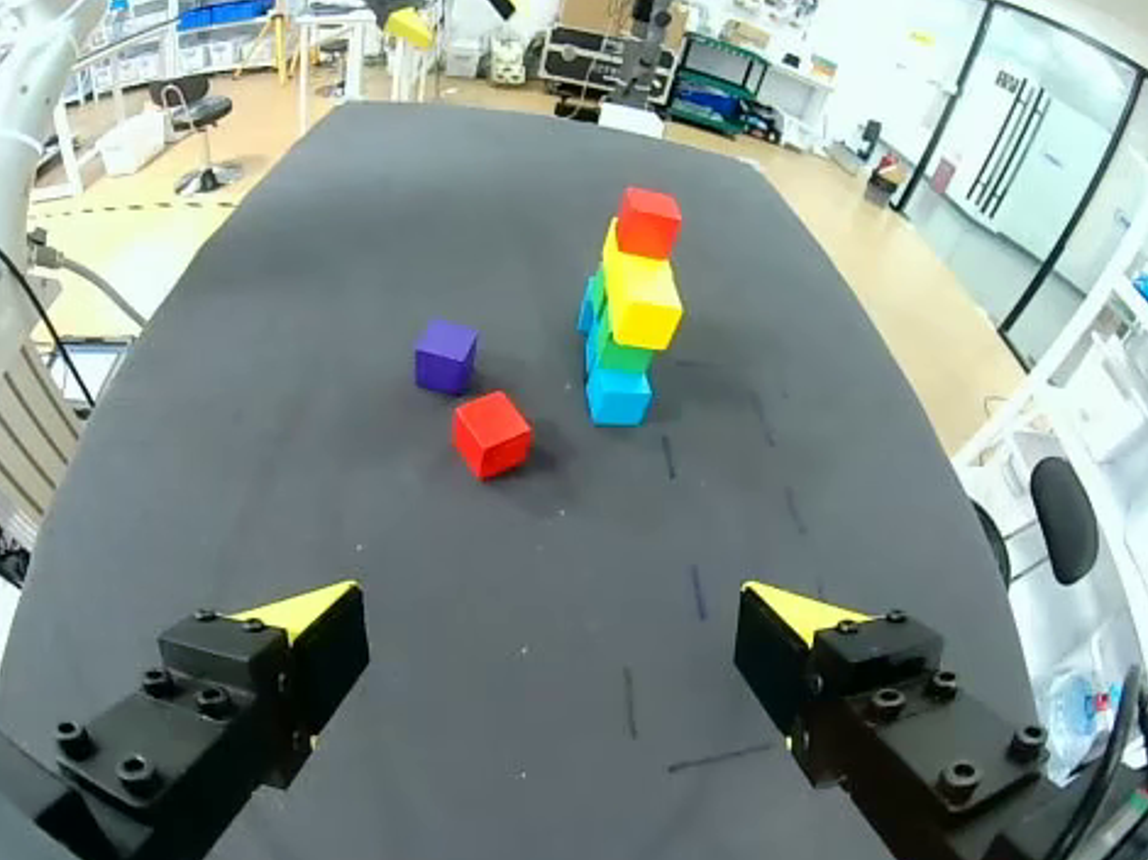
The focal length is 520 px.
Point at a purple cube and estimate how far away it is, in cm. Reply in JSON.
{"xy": [443, 355], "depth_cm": 28.8}
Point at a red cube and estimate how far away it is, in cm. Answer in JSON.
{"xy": [492, 433], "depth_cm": 26.1}
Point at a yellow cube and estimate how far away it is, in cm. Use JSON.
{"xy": [638, 282], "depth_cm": 27.4}
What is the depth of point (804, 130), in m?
3.859
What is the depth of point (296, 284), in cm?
34.8
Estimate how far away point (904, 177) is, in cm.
355.9
